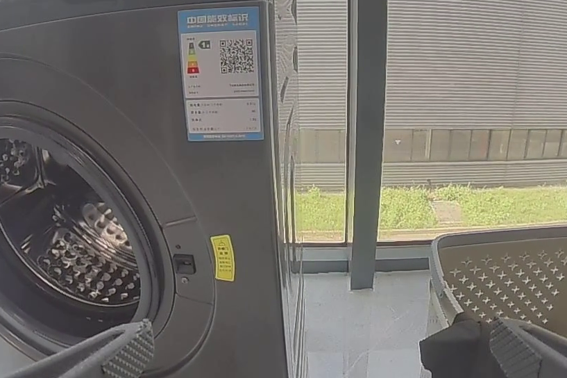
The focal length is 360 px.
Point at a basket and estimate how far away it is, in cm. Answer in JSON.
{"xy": [557, 279], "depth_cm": 62.4}
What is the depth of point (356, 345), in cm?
78.3
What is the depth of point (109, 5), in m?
0.266
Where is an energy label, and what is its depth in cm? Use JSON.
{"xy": [219, 39], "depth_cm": 27.8}
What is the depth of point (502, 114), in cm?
97.4
